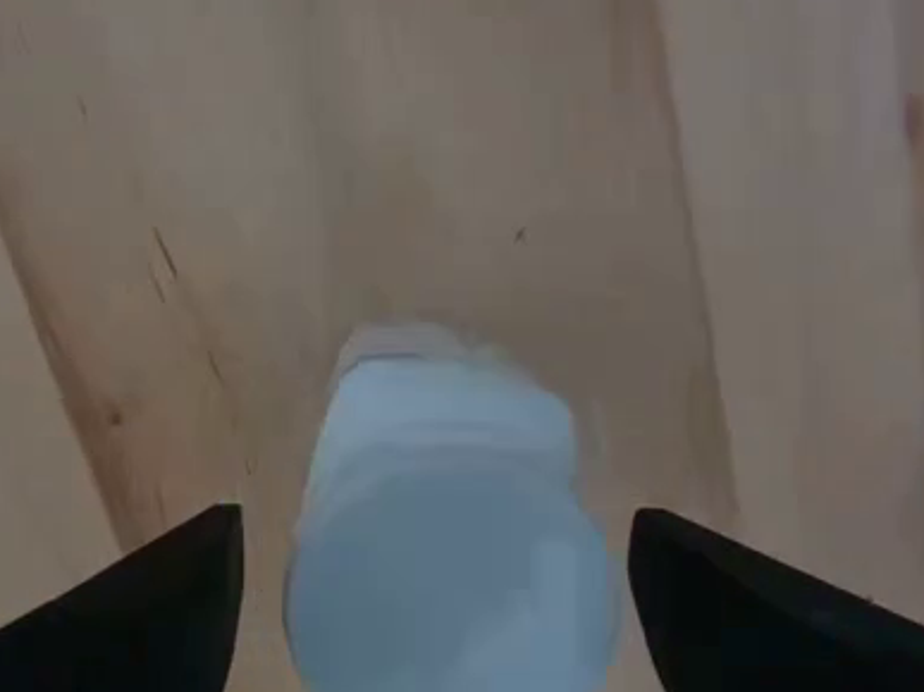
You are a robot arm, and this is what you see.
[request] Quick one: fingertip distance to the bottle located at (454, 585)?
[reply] 2.0 centimetres in a straight line.
